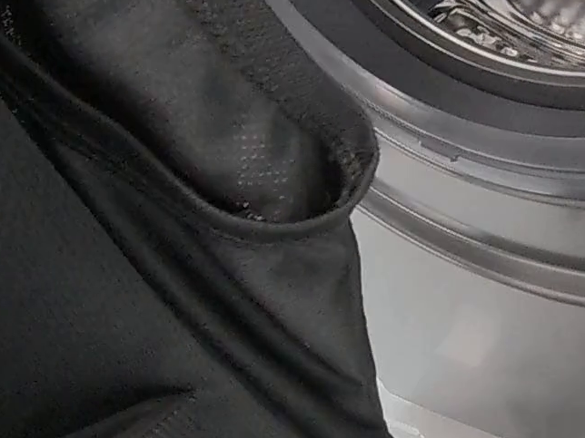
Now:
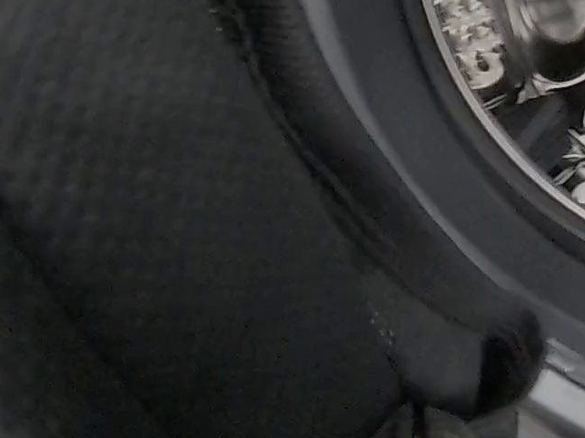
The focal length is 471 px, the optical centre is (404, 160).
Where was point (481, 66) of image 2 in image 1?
out of view
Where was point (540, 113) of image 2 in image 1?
out of view
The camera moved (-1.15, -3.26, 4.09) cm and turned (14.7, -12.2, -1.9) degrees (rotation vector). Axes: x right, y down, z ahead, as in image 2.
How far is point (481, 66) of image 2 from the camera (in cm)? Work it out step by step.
In image 1: out of view, so can't triangulate
Estimated depth ≈ 45.0 cm
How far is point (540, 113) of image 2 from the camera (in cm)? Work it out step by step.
In image 1: out of view, so can't triangulate
Estimated depth ≈ 41.3 cm
